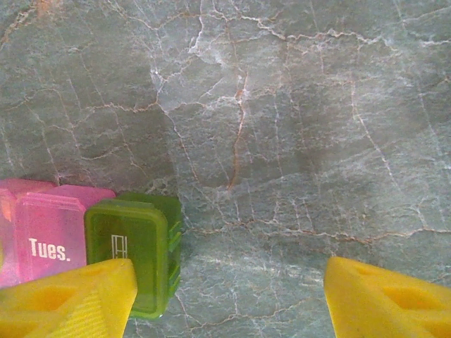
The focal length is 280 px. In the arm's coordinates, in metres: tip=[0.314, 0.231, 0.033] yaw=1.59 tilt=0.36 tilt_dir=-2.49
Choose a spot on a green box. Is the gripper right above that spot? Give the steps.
Green box: at (130, 253)
Where the gripper would land: (238, 248)
Error right in the picture ~ -0.033 m
Error up in the picture ~ 0.006 m
Picture right, in the arm's axes = (cos(yaw), sin(yaw)) = (cos(1.59), sin(1.59)) = (-0.019, 1.000)
Picture up, in the arm's axes = (-sin(yaw), cos(yaw)) = (-1.000, -0.019)
Move = error right * picture right + error up * picture up = -0.033 * (-0.019, 1.000) + 0.006 * (-1.000, -0.019) = (-0.005, -0.033) m
New position = tip + move = (0.314, 0.231) + (-0.005, -0.033) = (0.309, 0.198) m
Distance to move = sqrt((-0.005)**2 + (-0.033)**2) = 0.033 m
Lined up (within 0.02 m)? 0.033 >= 0.02, so no
